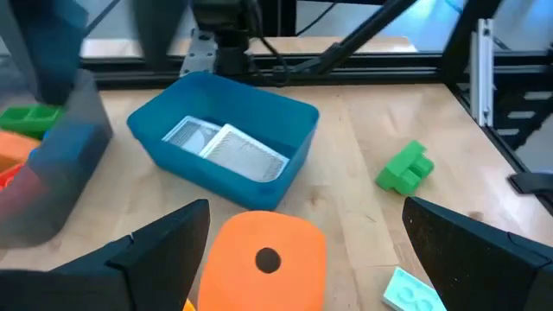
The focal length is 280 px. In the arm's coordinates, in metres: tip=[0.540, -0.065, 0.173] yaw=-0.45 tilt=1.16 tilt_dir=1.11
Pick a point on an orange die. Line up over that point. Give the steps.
Orange die: at (263, 258)
Where the gripper would land: (292, 294)
Error right in the image ≈ -0.020 m
Error up in the image ≈ 0.023 m
Image right, in the arm's axes = (cos(yaw), sin(yaw)) = (cos(-0.45), sin(-0.45)) = (0.900, -0.435)
Image up, in the arm's axes = (-sin(yaw), cos(yaw)) = (0.435, 0.900)
Move = error right * image right + error up * image up = -0.020 * (0.900, -0.435) + 0.023 * (0.435, 0.900) = (-0.008, 0.029) m
Target = tip + move = (0.540, -0.065) + (-0.008, 0.029) = (0.532, -0.036) m
Length of the move = sqrt((-0.008)^2 + 0.029^2) = 0.030 m
Lined up before the move (within 0.02 m)? 0.030 >= 0.02, so no
